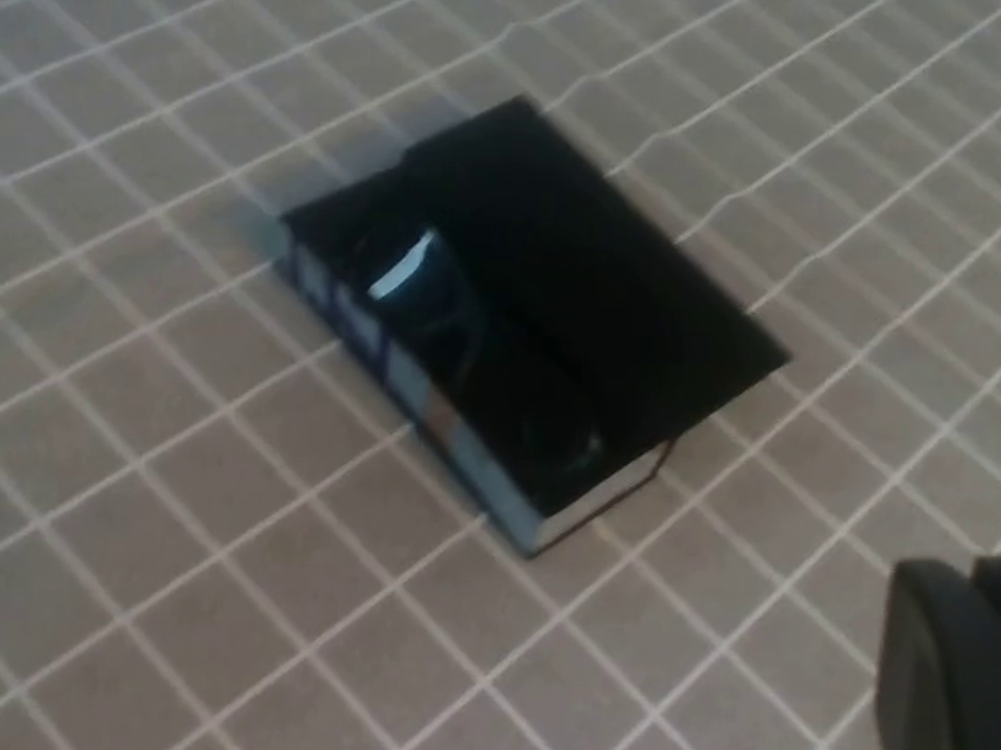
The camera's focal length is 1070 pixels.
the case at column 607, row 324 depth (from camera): 41.4 cm
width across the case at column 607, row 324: 16.5 cm
